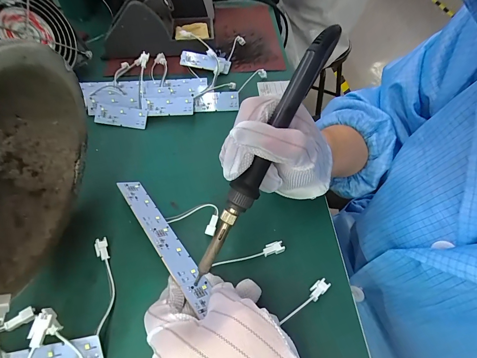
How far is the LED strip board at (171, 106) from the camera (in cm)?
35.5
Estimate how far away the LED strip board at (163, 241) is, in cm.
24.7
